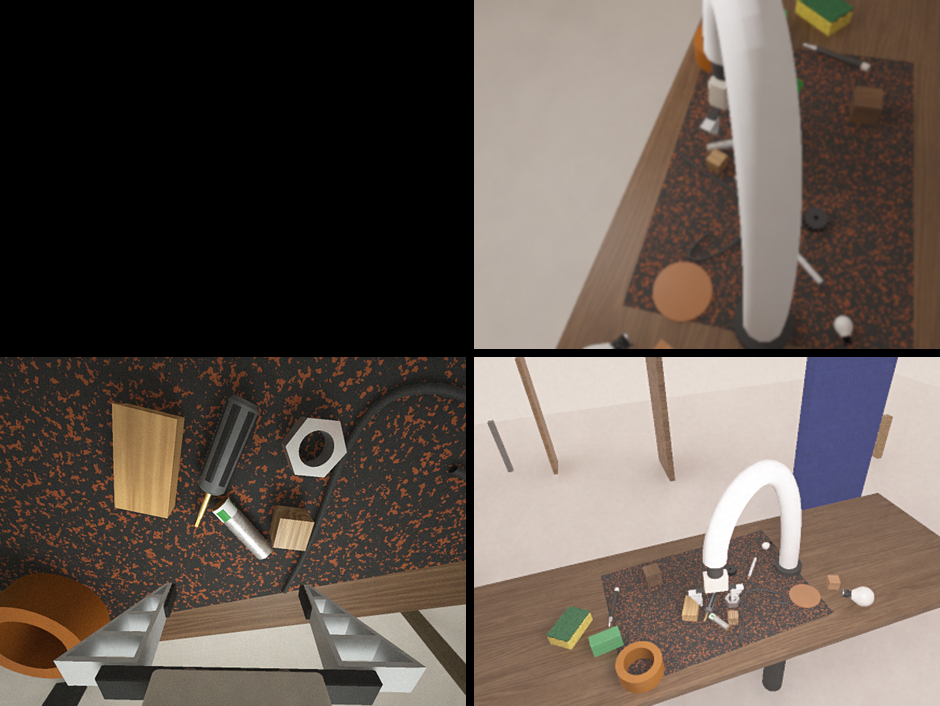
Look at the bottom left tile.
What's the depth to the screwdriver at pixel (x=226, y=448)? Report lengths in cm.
The screwdriver at pixel (x=226, y=448) sits about 16.1 cm away.
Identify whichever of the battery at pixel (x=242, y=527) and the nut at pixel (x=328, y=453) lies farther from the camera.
The battery.
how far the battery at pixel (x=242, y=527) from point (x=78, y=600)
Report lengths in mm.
Close to 192 mm.
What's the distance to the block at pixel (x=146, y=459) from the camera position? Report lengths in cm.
Depth: 16.4 cm.
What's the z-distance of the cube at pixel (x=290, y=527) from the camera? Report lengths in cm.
The cube at pixel (x=290, y=527) sits about 18.6 cm away.
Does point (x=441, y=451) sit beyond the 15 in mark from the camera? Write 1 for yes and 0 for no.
0
